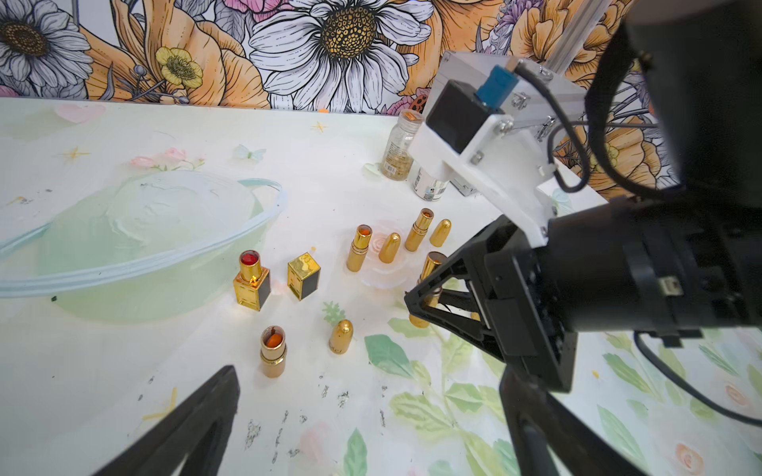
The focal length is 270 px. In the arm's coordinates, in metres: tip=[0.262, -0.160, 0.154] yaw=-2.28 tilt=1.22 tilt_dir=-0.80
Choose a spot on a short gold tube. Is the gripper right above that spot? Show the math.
Short gold tube: at (358, 250)
Going straight down, the gripper lands at: (326, 440)
Offset right in the picture ≈ 0.014 m
Offset up in the picture ≈ 0.151 m
Picture right, in the arm's axes = (cos(yaw), sin(yaw)) = (cos(-2.28), sin(-2.28)) = (-0.651, -0.759)
Picture up, in the arm's axes = (-sin(yaw), cos(yaw)) = (0.759, -0.651)
Move = offset right × picture right + offset up × picture up = 0.014 × (-0.651, -0.759) + 0.151 × (0.759, -0.651) = (0.105, -0.109) m
Goal = tip + move = (0.262, -0.160) + (0.105, -0.109) = (0.367, -0.269) m
Distance to move = √(0.105² + (-0.109)²) = 0.151 m
Lined up (within 0.02 m)? 0.151 ≥ 0.02, so no
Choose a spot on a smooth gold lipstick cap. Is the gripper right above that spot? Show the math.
Smooth gold lipstick cap: at (387, 253)
Going straight down, the gripper lands at: (326, 440)
Offset right in the picture ≈ 0.053 m
Offset up in the picture ≈ 0.173 m
Picture right, in the arm's axes = (cos(yaw), sin(yaw)) = (cos(-2.28), sin(-2.28)) = (-0.651, -0.759)
Picture up, in the arm's axes = (-sin(yaw), cos(yaw)) = (0.759, -0.651)
Move = offset right × picture right + offset up × picture up = 0.053 × (-0.651, -0.759) + 0.173 × (0.759, -0.651) = (0.097, -0.153) m
Goal = tip + move = (0.262, -0.160) + (0.097, -0.153) = (0.359, -0.313) m
Distance to move = √(0.097² + (-0.153)²) = 0.181 m
Lined up (within 0.02 m)? 0.181 ≥ 0.02, so no
